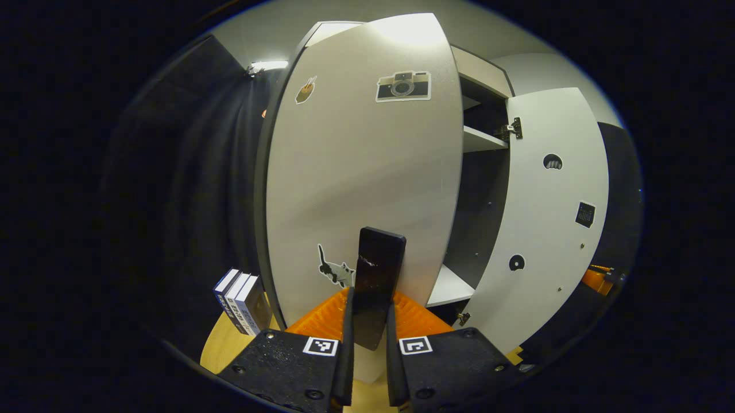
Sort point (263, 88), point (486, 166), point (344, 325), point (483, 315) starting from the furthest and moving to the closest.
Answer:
point (263, 88), point (486, 166), point (483, 315), point (344, 325)

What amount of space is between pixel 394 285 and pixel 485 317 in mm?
361

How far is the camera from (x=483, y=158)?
379mm

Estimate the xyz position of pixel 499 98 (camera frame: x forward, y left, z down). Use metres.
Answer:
(0.237, -0.271, -0.262)

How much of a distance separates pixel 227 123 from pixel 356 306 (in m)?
0.839

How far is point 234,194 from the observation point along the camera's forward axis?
1.905 feet

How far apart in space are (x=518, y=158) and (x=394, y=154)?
0.291m

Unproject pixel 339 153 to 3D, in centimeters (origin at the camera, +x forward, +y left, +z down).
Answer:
(14.0, 2.4, -5.1)

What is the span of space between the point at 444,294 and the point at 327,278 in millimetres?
310

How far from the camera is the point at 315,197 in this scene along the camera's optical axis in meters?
0.152

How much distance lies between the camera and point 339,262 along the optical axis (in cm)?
15.0

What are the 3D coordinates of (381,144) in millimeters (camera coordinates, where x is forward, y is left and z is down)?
(131, -10, -56)

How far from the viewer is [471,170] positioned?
0.434 metres

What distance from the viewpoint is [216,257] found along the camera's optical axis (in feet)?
1.695

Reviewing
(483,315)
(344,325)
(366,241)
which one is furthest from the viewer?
(483,315)

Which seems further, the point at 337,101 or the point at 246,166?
the point at 246,166

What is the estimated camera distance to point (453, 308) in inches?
15.39

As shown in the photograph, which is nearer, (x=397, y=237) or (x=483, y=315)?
(x=397, y=237)

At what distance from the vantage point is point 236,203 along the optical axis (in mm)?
587

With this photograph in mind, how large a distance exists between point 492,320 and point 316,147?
46.0 centimetres

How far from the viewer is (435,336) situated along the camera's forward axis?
62 millimetres

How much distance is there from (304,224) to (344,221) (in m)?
0.045

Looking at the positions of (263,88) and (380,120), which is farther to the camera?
(263,88)
